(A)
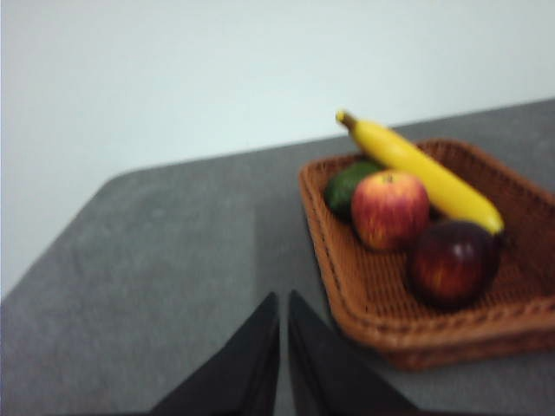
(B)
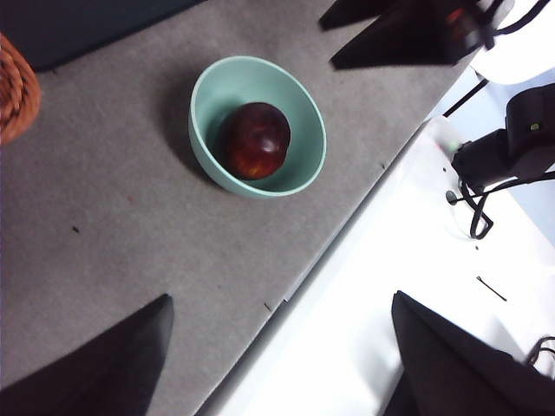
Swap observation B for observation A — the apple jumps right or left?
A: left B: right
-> B
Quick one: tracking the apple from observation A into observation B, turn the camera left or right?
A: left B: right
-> A
